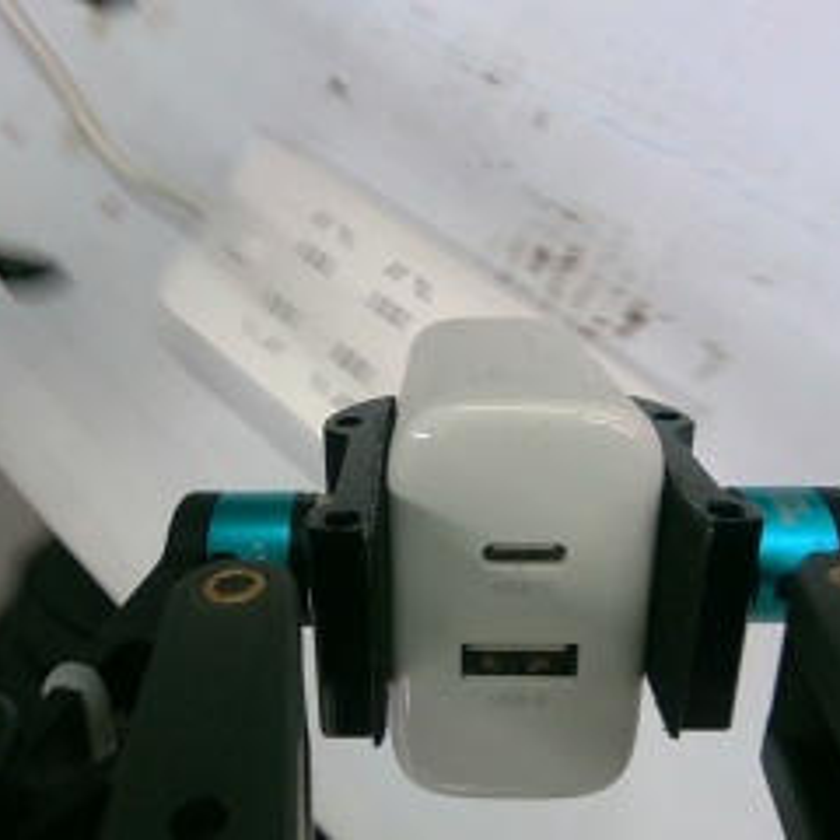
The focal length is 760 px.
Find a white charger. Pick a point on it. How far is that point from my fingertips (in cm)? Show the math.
Where the fingertips would meet: at (482, 463), depth: about 11.2 cm
White charger: at (523, 456), depth: about 8.4 cm
Ahead = object depth - fingertip depth = 8.4 - 11.2 = -2.8 cm
Right of the fingertips: about 0.2 cm
Down from the fingertips: about -0.2 cm
Distance = sqrt(ahead^2 + right^2 + down^2) = sqrt((-2.8)^2 + 0.2^2 + (-0.2)^2) = 2.8 cm
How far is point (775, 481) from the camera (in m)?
0.27
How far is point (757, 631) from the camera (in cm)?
26.1
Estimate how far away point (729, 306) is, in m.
0.28
